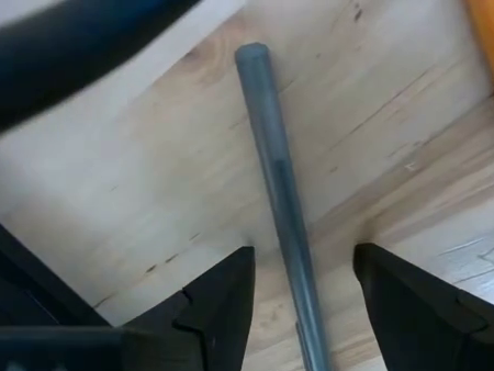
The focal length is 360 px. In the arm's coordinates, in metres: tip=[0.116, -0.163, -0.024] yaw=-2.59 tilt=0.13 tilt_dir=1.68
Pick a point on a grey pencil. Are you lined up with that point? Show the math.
Grey pencil: at (278, 198)
Spot straight below the gripper: (311, 263)
Gap right in the image ≈ -0.010 m
Gap up in the image ≈ 0.025 m
Image right, in the arm's axes = (cos(yaw), sin(yaw)) = (cos(-2.59), sin(-2.59)) = (-0.852, -0.524)
Image up, in the arm's axes = (-sin(yaw), cos(yaw)) = (0.524, -0.852)
Move = gap right × image right + gap up × image up = -0.010 × (-0.852, -0.524) + 0.025 × (0.524, -0.852) = (0.022, -0.016) m
Target = tip + move = (0.116, -0.163) + (0.022, -0.016) = (0.138, -0.179) m
Distance to move = √(0.022² + (-0.016)²) = 0.027 m
Lined up (within 0.02 m)? 0.027 ≥ 0.02, so no
